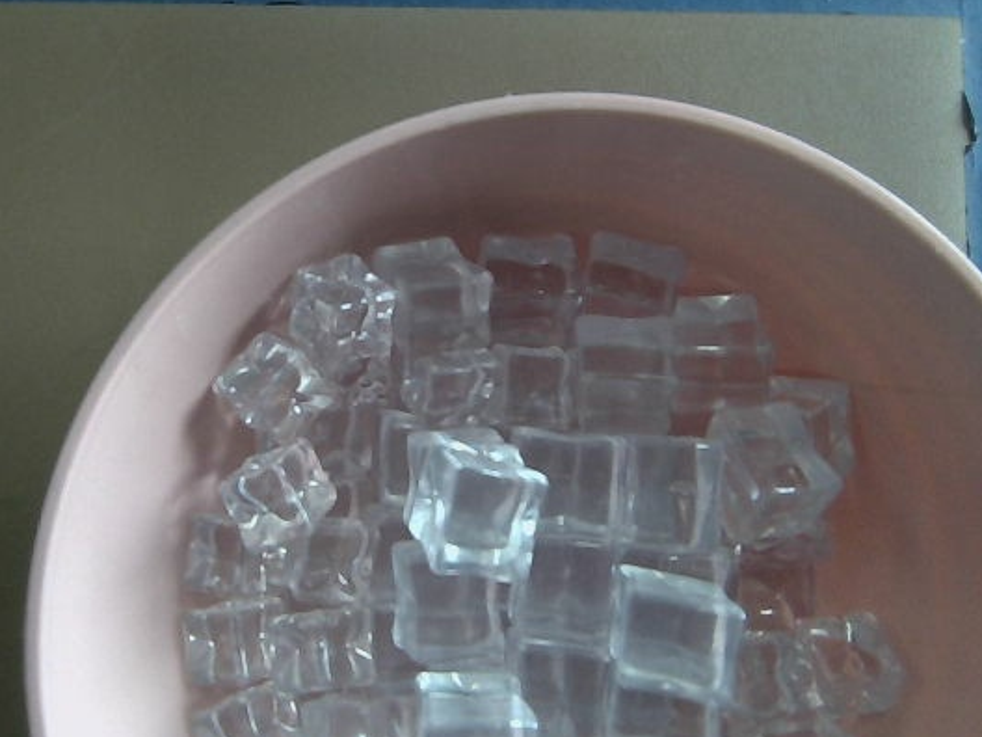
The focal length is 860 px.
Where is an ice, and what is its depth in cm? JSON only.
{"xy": [281, 490], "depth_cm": 20.4}
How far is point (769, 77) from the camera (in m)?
0.26
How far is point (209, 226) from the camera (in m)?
0.26
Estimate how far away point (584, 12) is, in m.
0.26
